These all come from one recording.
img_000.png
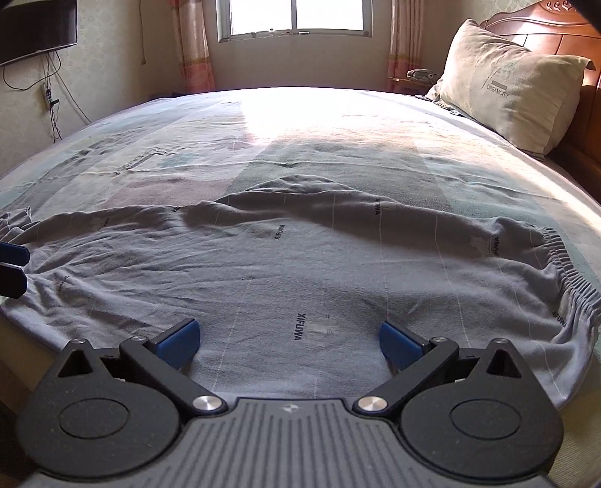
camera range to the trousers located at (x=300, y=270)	187 mm
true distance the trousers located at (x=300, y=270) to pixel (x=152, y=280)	106 mm
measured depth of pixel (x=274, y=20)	1924 mm
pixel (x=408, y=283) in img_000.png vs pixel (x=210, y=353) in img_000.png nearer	pixel (x=210, y=353) in img_000.png
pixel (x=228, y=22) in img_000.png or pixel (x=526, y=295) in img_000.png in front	pixel (x=526, y=295) in img_000.png
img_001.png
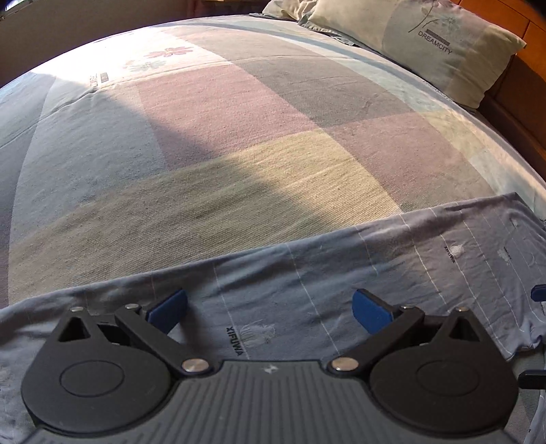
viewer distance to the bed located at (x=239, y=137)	243 mm
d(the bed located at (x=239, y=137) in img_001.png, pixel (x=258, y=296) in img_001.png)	162 mm
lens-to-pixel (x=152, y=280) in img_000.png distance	183 mm
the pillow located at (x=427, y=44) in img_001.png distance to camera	464 mm
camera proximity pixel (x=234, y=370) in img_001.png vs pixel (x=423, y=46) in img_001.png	pixel (x=234, y=370) in img_001.png
